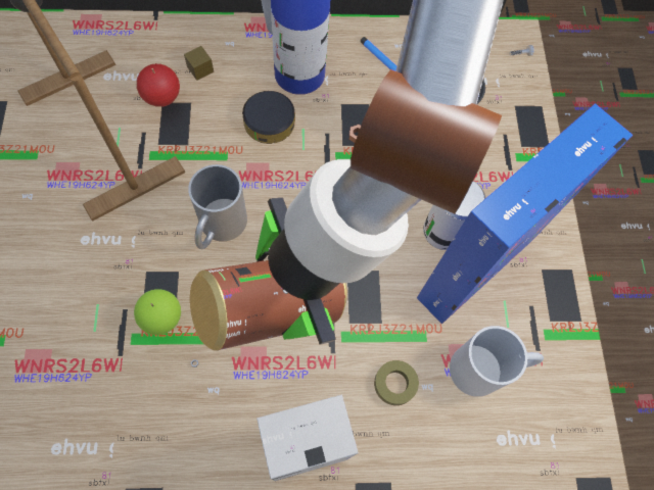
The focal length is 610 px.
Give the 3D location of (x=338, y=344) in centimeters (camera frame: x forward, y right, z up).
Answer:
(87.6, 1.7, -14.4)

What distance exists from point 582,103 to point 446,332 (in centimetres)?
146.4

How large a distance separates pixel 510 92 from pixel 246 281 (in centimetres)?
75.2

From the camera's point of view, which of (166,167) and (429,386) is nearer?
(429,386)

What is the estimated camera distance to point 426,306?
0.897 metres

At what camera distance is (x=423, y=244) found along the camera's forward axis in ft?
3.090

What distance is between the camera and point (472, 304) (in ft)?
2.982

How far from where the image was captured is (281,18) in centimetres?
88.2

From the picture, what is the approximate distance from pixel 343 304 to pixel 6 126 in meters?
0.745

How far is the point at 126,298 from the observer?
887 mm

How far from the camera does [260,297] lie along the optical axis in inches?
18.94

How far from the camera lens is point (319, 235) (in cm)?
38.4

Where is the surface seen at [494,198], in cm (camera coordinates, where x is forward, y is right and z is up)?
(63.2, 17.4, 4.8)

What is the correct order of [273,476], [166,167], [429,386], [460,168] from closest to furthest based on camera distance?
[460,168] → [273,476] → [429,386] → [166,167]

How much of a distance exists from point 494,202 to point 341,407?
0.281 m

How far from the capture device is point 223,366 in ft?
2.810

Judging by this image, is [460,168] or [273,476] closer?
[460,168]
